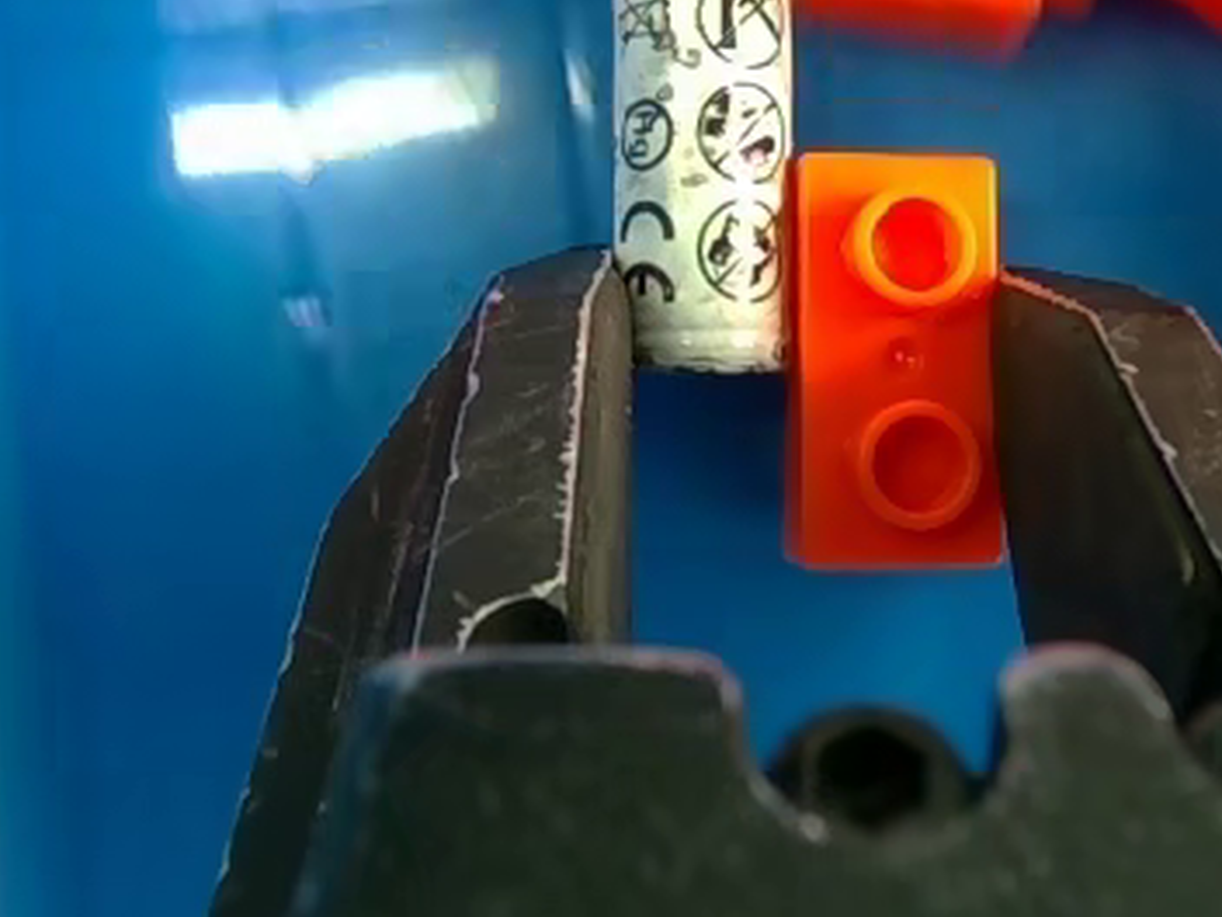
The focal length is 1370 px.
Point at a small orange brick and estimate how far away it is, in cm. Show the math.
Position in the image: (890, 359)
Endpoints: (893, 154), (893, 567)
Span in pixels = 567 - 154 = 413 px
Physical span ≈ 3.2 cm
Depth = focal length × physical span / span in pixels = 1370 × 3.2 / 413 = 10.6 cm
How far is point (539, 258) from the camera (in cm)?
11.5
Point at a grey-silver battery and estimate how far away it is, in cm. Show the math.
Position in the image: (699, 53)
Endpoints: (616, 59), (789, 59)
Span in pixels = 789 - 616 = 173 px
Physical span ≈ 1.4 cm
Depth = focal length × physical span / span in pixels = 1370 × 1.4 / 173 = 11.1 cm
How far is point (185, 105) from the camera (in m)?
0.117
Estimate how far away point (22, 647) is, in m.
0.111
